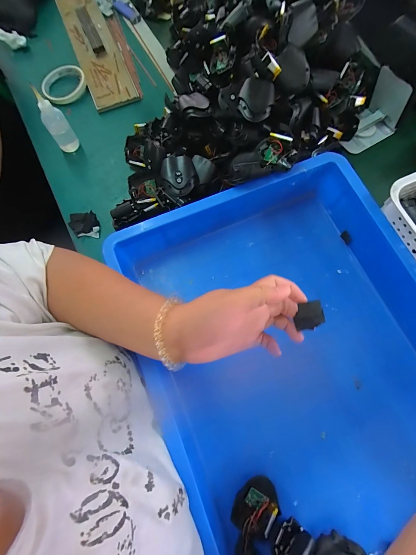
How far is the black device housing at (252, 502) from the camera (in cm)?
30.7
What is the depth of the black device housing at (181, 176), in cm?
39.4
